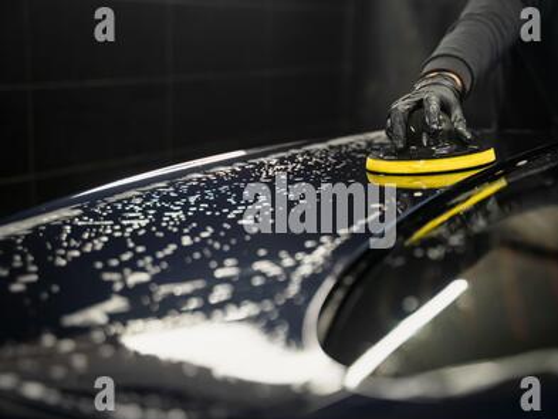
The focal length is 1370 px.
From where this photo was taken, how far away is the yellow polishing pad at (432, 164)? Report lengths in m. ~1.679 m
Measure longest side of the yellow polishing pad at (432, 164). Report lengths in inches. ~6.3 in
